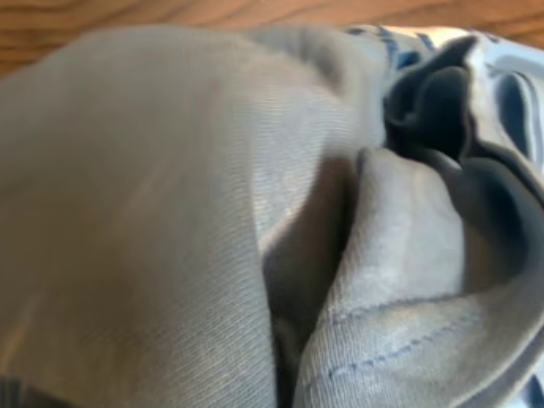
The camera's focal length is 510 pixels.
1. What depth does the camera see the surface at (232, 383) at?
7.6 centimetres
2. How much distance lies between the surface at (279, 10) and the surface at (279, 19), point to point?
0.4 centimetres
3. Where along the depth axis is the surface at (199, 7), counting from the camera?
23.9 centimetres
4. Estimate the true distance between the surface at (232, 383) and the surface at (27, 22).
20.9 centimetres
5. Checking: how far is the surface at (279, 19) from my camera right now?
24.8 centimetres
